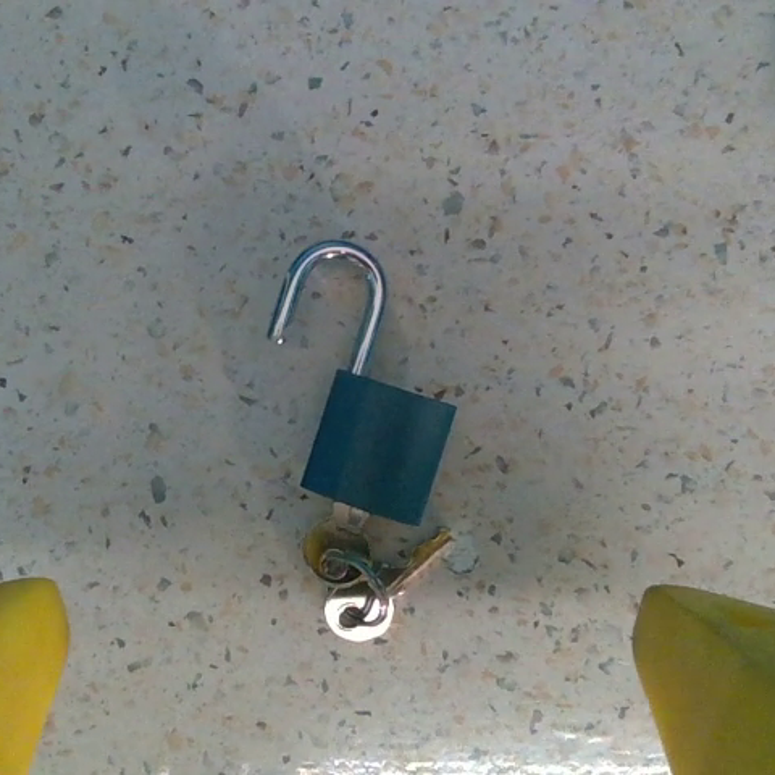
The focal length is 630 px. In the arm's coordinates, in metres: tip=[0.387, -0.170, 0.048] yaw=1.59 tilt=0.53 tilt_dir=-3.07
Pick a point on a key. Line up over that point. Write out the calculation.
Key: pixel (364, 582)
Going straight down, the gripper lands at: (353, 568)
Gap right in the image ≈ 0.002 m
Gap up in the image ≈ -0.003 m
Image right, in the arm's axes = (cos(yaw), sin(yaw)) = (cos(1.59), sin(1.59)) = (-0.019, 1.000)
Image up, in the arm's axes = (-sin(yaw), cos(yaw)) = (-1.000, -0.019)
Move = gap right · image right + gap up · image up = 0.002 · (-0.019, 1.000) + (-0.003) · (-1.000, -0.019) = (0.003, 0.002) m
New position = tip + move = (0.387, -0.170) + (0.003, 0.002) = (0.390, -0.168) m
Distance to move = √(0.003² + 0.002²) = 0.004 m
Lined up already (within 0.02 m)? 0.004 < 0.02, so yes
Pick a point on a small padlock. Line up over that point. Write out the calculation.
Small padlock: pixel (377, 448)
Going straight down, the gripper lands at: (353, 568)
Gap right in the image ≈ 0.004 m
Gap up in the image ≈ 0.024 m
Image right, in the arm's axes = (cos(yaw), sin(yaw)) = (cos(1.59), sin(1.59)) = (-0.019, 1.000)
Image up, in the arm's axes = (-sin(yaw), cos(yaw)) = (-1.000, -0.019)
Move = gap right · image right + gap up · image up = 0.004 · (-0.019, 1.000) + 0.024 · (-1.000, -0.019) = (-0.024, 0.004) m
New position = tip + move = (0.387, -0.170) + (-0.024, 0.004) = (0.363, -0.166) m
Distance to move = √((-0.024)² + 0.004²) = 0.024 m
Lined up already (within 0.02 m)? 0.024 ≥ 0.02, so no
